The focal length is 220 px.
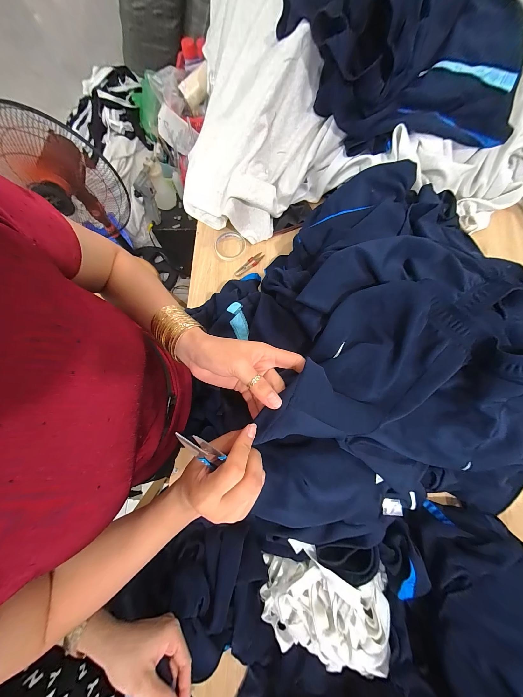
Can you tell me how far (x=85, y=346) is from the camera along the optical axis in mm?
179

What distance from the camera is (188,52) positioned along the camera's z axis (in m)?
1.059

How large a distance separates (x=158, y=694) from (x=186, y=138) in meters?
1.532

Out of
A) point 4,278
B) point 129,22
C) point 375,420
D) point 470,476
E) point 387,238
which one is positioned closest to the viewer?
point 4,278

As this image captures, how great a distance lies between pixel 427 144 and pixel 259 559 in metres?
0.979

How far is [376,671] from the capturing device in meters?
0.347

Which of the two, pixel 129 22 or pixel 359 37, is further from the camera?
pixel 129 22

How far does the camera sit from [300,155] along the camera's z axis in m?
0.582

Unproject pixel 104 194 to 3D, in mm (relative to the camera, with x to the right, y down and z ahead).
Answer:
(-900, -884, 1280)

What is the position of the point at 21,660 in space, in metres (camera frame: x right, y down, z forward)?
(-0.232, 0.302, 0.216)

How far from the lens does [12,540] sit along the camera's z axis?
0.145m

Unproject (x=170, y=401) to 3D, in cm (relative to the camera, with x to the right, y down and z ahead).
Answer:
(-15.0, 8.7, 36.9)

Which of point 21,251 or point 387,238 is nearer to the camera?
point 21,251

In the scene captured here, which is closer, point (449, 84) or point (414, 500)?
point (414, 500)

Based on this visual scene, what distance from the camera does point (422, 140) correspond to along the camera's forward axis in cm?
53.1

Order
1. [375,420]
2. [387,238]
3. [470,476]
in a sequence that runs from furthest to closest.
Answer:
1. [470,476]
2. [387,238]
3. [375,420]

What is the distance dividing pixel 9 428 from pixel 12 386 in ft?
0.090

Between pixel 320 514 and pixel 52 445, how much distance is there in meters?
0.384

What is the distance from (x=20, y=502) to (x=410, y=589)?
544mm

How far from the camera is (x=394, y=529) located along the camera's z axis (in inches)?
16.14

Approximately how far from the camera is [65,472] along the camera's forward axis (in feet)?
0.544

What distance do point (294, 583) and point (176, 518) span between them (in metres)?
0.298

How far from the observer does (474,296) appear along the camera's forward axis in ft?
1.183
